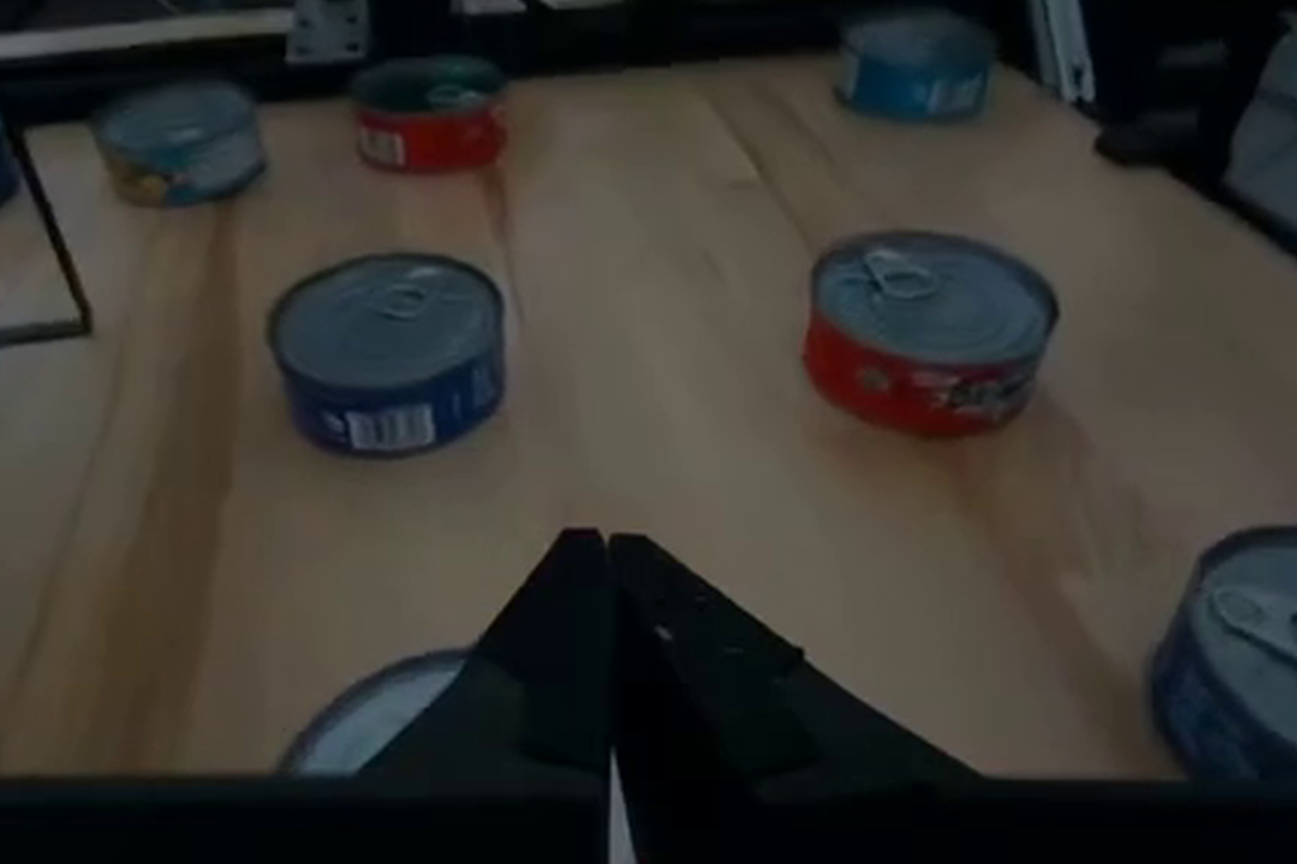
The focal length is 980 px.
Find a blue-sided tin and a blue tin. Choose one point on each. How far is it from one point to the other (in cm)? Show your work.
Blue-sided tin: pixel (389, 326), depth ≈ 34.8 cm
Blue tin: pixel (919, 58), depth ≈ 52.2 cm
Difference across the image ≈ 30.4 cm
Depth difference = 52.2 − 34.8 = 17.4 cm
Straight-line distance = √(difference across the image² + depth difference²) = √(30.4² + 17.4²) = 35.0 cm
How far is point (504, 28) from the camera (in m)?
0.61
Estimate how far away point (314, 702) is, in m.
0.27
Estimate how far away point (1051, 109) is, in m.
0.54
